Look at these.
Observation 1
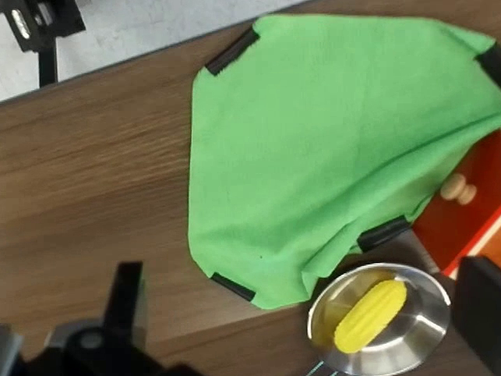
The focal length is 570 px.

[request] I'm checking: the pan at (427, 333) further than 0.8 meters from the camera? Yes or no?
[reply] no
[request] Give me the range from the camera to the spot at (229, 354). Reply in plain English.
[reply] I'd say 0.602 meters.
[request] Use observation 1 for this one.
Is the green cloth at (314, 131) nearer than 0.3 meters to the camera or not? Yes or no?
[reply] no
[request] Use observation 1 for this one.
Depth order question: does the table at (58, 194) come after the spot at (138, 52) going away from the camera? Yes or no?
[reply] no
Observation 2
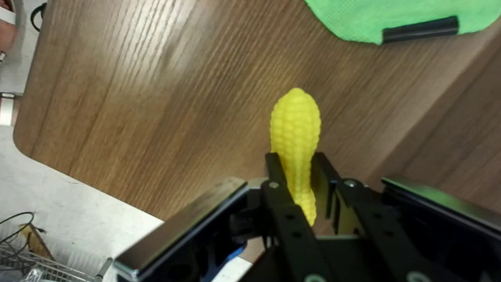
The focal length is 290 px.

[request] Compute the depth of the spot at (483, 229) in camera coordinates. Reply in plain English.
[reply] The spot at (483, 229) sits about 0.098 meters away.
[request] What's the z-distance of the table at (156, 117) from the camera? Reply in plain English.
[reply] 0.236 meters from the camera.
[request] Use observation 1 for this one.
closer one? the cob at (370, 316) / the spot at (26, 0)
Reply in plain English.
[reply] It looks like the spot at (26, 0) is nearer.
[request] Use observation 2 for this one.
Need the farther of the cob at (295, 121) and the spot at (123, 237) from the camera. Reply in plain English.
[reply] The spot at (123, 237) is the farther one.
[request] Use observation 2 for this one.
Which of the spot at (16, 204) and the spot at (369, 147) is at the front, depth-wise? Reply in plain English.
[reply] Going with the spot at (369, 147).
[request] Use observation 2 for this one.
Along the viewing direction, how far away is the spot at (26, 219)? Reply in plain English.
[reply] Its depth is about 1.124 meters.
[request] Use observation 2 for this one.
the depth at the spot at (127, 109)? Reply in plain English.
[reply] Its depth is about 0.235 meters.
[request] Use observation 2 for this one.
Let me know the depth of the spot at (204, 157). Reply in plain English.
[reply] Estimated at 0.249 meters.
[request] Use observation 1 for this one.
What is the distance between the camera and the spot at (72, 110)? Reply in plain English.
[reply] 0.488 meters, roughly.
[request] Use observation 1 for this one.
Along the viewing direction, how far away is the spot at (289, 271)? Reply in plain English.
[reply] Around 0.551 meters.
